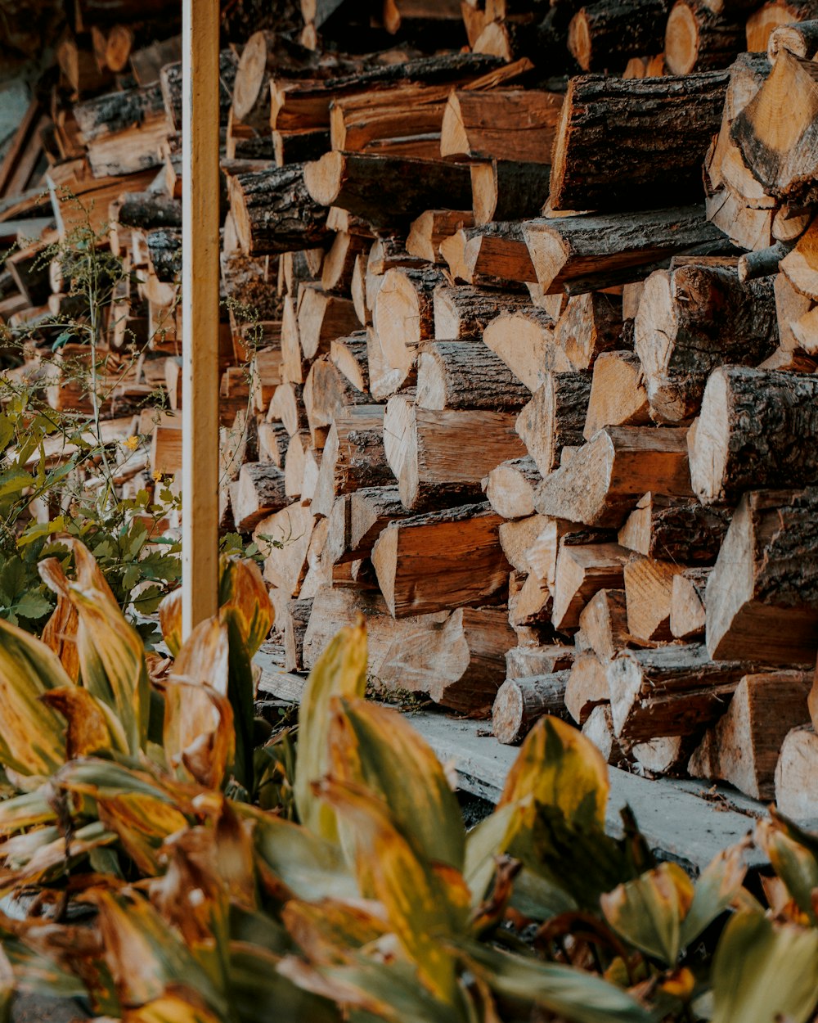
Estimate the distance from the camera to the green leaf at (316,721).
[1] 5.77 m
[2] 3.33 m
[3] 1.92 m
[3] 1.92 m
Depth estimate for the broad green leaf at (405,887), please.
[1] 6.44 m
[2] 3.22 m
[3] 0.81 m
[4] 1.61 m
[4] 1.61 m
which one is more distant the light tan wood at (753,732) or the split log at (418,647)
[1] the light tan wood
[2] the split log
[2] the split log
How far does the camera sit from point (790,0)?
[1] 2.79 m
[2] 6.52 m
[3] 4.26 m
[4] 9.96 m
[1] 2.79 m
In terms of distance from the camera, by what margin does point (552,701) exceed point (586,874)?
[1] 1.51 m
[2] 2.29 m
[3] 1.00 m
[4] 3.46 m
[3] 1.00 m
